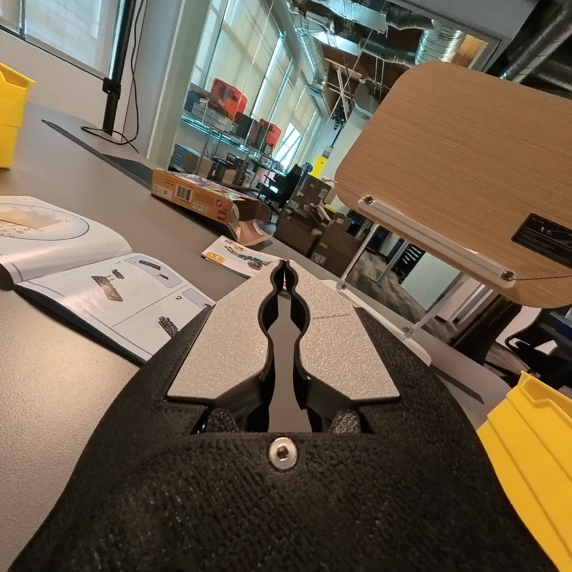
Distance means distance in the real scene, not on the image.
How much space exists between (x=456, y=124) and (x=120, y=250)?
1.474 feet

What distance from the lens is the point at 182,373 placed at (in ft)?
0.234

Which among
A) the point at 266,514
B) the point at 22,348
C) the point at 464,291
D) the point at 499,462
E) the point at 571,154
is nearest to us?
the point at 266,514

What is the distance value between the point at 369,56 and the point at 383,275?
393.7 centimetres

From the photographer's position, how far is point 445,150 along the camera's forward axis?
33.5 centimetres

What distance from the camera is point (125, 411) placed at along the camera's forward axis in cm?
6.2

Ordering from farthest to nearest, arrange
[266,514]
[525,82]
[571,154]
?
[525,82]
[571,154]
[266,514]

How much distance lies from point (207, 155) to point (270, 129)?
142.7 centimetres

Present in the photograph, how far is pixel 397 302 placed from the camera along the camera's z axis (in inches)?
140.79

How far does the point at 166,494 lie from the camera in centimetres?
4.5

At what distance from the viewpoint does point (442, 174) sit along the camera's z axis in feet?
1.095

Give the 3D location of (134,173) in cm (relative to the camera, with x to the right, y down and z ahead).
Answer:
(-30.9, -23.2, 49.7)

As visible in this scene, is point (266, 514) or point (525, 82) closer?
point (266, 514)

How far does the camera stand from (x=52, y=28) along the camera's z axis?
207.3 centimetres

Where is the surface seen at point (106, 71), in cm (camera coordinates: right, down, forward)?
(-190.5, -227.8, 257.3)

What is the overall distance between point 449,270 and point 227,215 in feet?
13.921

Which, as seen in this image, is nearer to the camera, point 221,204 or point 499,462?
point 499,462

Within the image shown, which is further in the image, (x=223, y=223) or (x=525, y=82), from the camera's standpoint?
(x=525, y=82)

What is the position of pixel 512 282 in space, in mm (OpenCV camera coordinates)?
(267, -5, 289)

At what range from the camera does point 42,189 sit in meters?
0.288

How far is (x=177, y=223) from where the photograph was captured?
1.283ft

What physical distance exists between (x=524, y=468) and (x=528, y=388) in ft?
0.213

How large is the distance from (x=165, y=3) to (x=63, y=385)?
3806 millimetres
